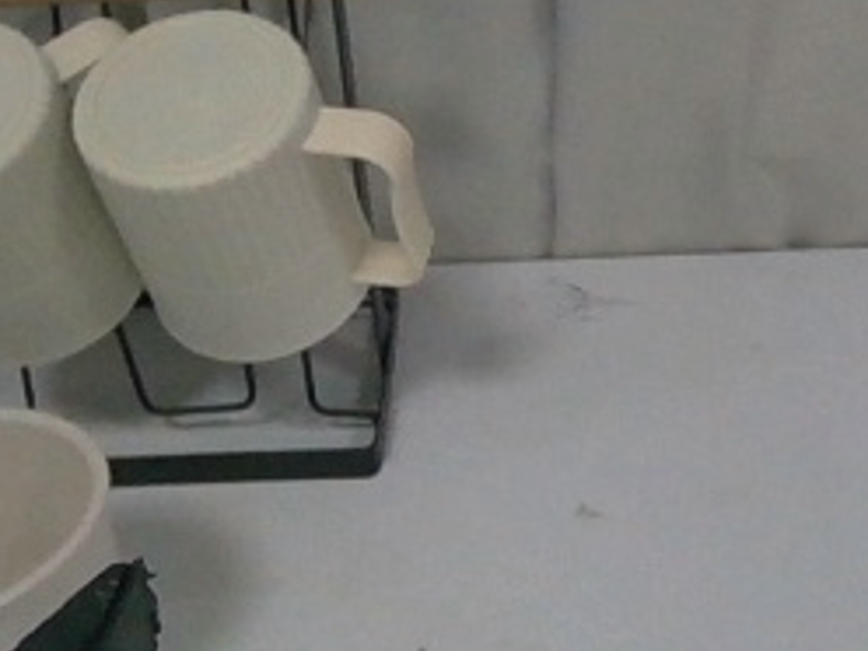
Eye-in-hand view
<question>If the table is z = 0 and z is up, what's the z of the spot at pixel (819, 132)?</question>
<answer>69 mm</answer>
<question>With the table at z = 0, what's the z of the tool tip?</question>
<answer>266 mm</answer>
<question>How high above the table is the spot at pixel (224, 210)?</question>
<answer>135 mm</answer>
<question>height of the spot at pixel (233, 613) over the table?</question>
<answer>0 mm</answer>
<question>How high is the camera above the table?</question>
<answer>337 mm</answer>
